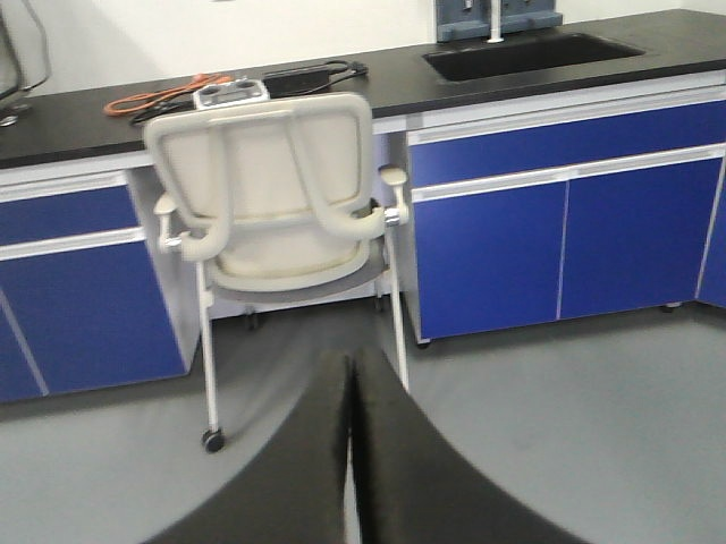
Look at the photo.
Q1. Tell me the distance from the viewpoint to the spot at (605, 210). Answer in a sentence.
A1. It's about 4.7 ft away.

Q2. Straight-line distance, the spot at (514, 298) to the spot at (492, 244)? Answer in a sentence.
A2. I get 0.6 ft.

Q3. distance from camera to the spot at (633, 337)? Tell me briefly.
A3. About 5.2 ft from the camera.

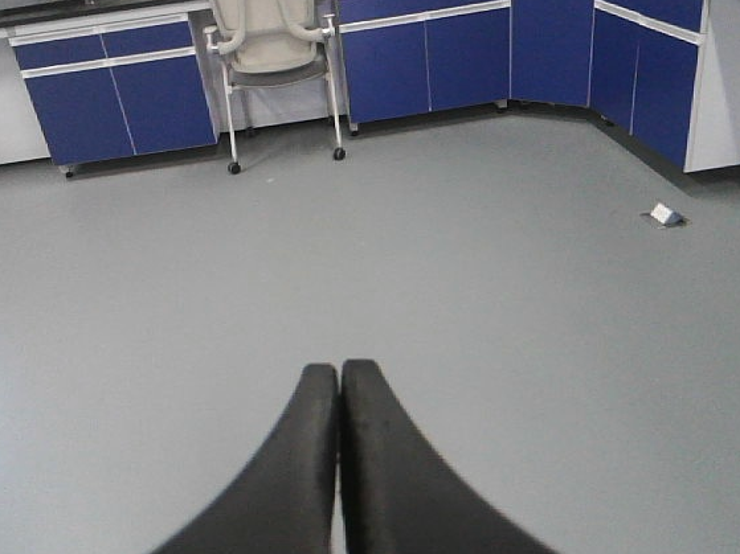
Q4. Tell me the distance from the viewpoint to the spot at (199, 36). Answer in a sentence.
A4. It's about 9.4 ft away.

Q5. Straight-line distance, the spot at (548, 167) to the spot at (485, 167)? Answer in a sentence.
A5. I get 0.8 ft.

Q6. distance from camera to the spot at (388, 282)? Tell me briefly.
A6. About 6.4 ft from the camera.

